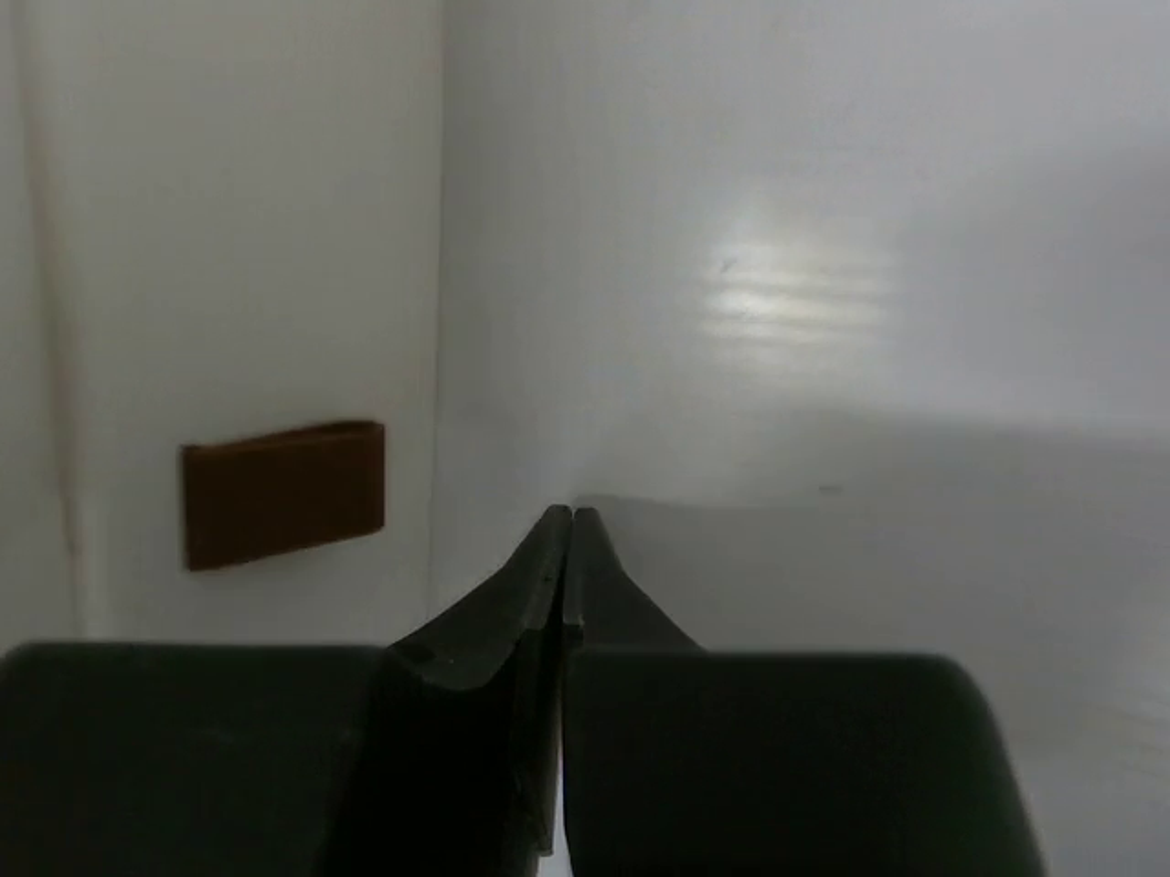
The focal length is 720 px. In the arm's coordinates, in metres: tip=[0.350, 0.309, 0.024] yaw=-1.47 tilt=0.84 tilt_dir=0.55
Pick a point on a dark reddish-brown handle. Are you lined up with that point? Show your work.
Dark reddish-brown handle: at (298, 488)
Spot straight below the gripper: (588, 518)
Error right in the picture ≈ -0.036 m
Error up in the picture ≈ 0.012 m
Picture right, in the arm's axes = (cos(yaw), sin(yaw)) = (cos(-1.47), sin(-1.47)) = (0.101, -0.995)
Picture up, in the arm's axes = (-sin(yaw), cos(yaw)) = (0.995, 0.101)
Move = error right × picture right + error up × picture up = -0.036 × (0.101, -0.995) + 0.012 × (0.995, 0.101) = (0.008, 0.037) m
Target = tip + move = (0.350, 0.309) + (0.008, 0.037) = (0.358, 0.346) m
Length of the move = √(0.008² + 0.037²) = 0.038 m
Lined up (within 0.02 m)? 0.038 ≥ 0.02, so no
